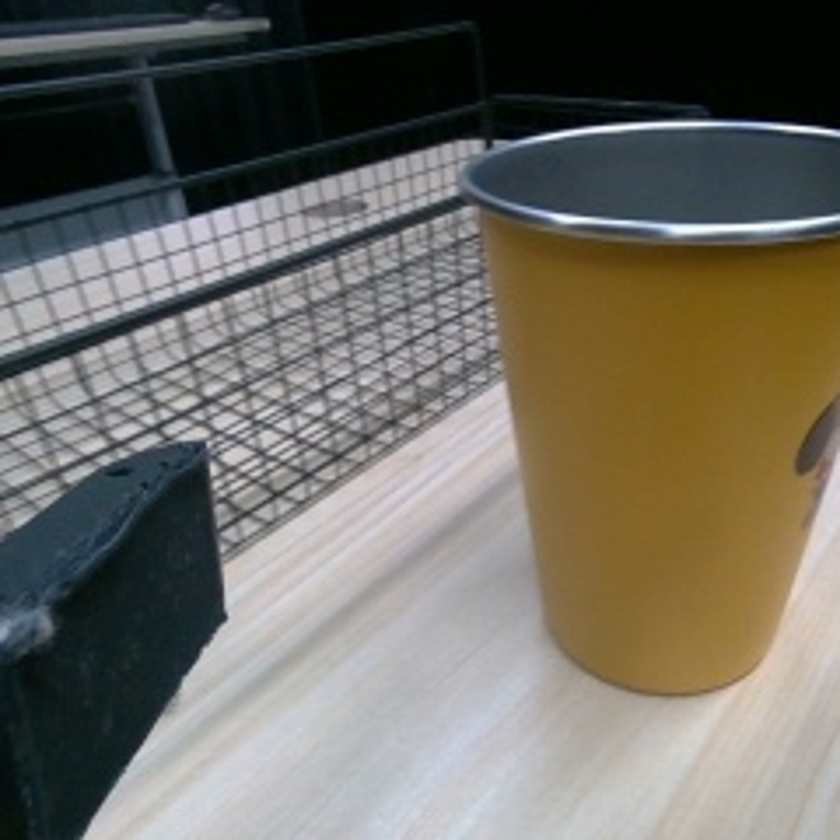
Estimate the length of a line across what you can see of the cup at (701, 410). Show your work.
Real size ≈ 13.0 cm
Opposite edges: (701, 124), (701, 691)
Size in pixels = 691 - 124 = 567 px
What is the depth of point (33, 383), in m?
0.328
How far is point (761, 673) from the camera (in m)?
0.179
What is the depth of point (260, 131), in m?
2.583
